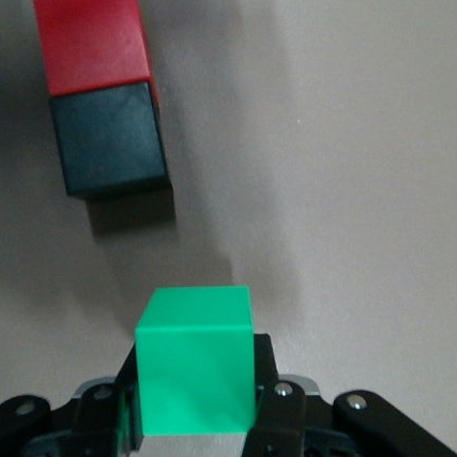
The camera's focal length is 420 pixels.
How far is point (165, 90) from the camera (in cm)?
18.0
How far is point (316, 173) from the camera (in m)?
0.185
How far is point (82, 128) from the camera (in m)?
0.137
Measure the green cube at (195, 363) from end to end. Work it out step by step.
Physical size ≈ 5.0 cm
Endpoints: (193, 288), (197, 433)
Size in the image = sqrt((197 - 193)^2 + (433 - 288)^2) = 145 px
